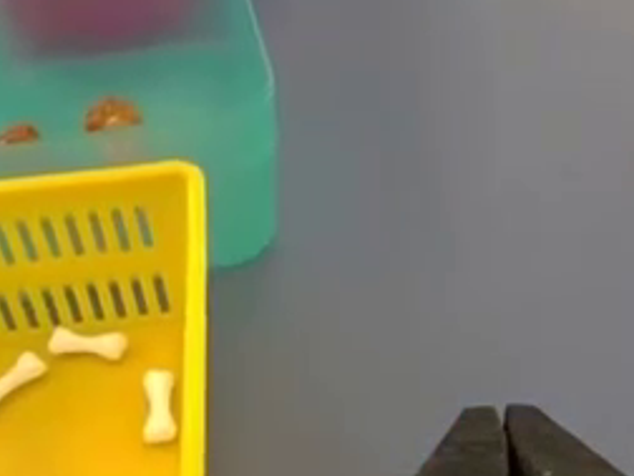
Query: Distance of the yellow basket located at (x=28, y=248) relative to point (x=260, y=295)?
[1] 7.5 centimeters [2] 3.8 centimeters [3] 14.8 centimeters
Result: [1]
Query: How much farther into the scene does point (x=491, y=157) lie than point (x=587, y=411)?
[1] 10.3 centimeters [2] 20.2 centimeters
Result: [1]
Query: For the log: distance between point (x=270, y=338) and point (x=300, y=54)?
[1] 86.9 centimeters [2] 186.5 centimeters [3] 40.4 centimeters [4] 18.8 centimeters
Result: [4]
Query: Guess how far the yellow basket located at (x=28, y=248) is from the lens.
[1] 41.5 centimeters [2] 26.2 centimeters
Result: [2]
Query: From where this photo was taken, how far away is point (x=564, y=351)?
[1] 12.0 centimeters [2] 53.8 centimeters [3] 5.7 centimeters [4] 25.5 centimeters
Result: [4]
Query: What's the straight distance from point (x=491, y=157) over to point (x=303, y=235)?
[1] 34.3 centimeters [2] 4.5 centimeters [3] 8.8 centimeters [4] 17.4 centimeters
Result: [3]
